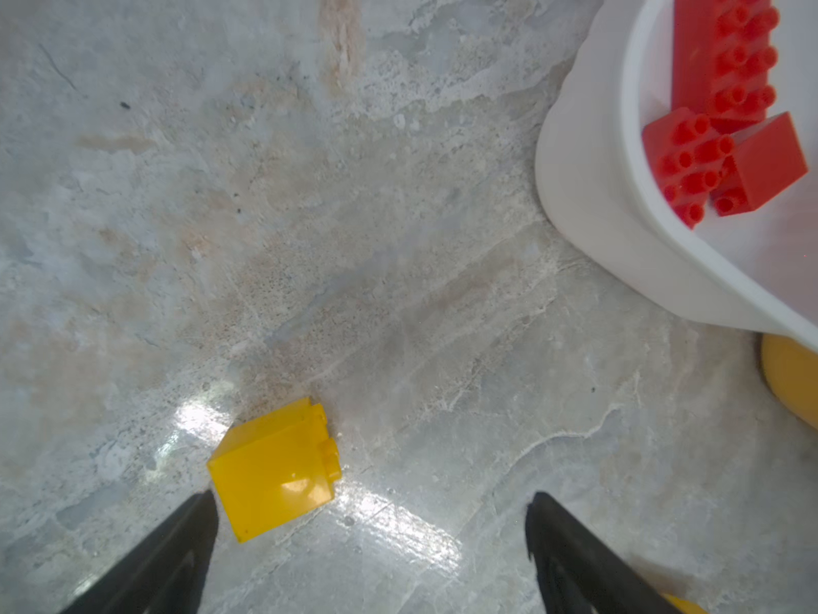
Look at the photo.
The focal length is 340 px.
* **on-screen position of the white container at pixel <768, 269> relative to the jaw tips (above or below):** above
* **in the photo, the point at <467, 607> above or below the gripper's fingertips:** below
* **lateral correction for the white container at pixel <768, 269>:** right
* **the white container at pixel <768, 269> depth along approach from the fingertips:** 10.6 cm
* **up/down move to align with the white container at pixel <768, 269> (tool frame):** up 2.7 cm
